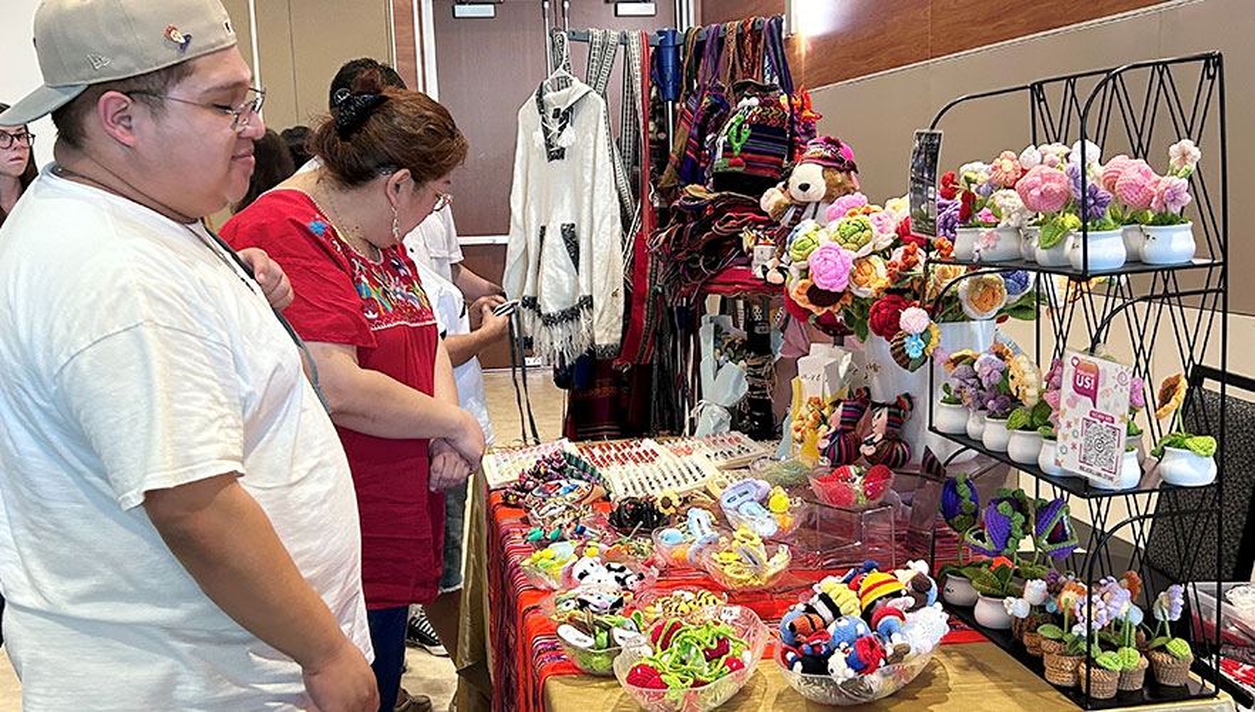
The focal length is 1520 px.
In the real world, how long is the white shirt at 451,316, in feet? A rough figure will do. 2 feet
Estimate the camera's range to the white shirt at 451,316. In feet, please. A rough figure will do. 15 feet
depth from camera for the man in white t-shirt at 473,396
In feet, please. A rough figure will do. 15 feet
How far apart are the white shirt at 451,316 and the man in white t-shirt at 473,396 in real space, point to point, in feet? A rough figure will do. 1 foot
